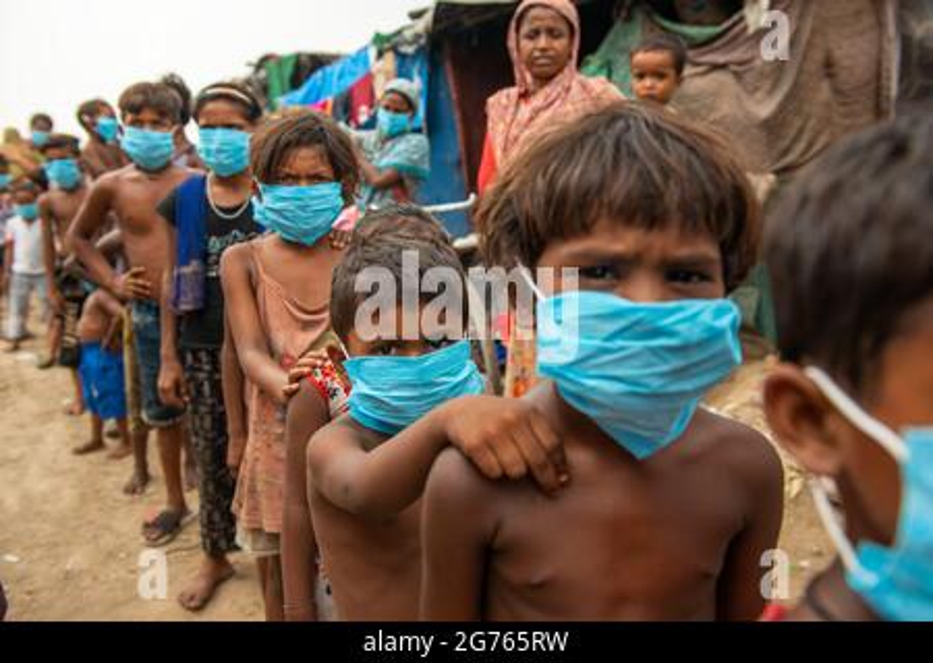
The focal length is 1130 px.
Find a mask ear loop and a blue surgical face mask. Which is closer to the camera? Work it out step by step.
Mask ear loop: at (817, 487), depth ≈ 73.3 cm
Blue surgical face mask: at (637, 361), depth ≈ 81.2 cm
Comparison: 73.3 < 81.2
Closer: mask ear loop
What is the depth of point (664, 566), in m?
0.856
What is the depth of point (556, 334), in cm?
84.8
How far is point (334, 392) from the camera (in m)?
1.209
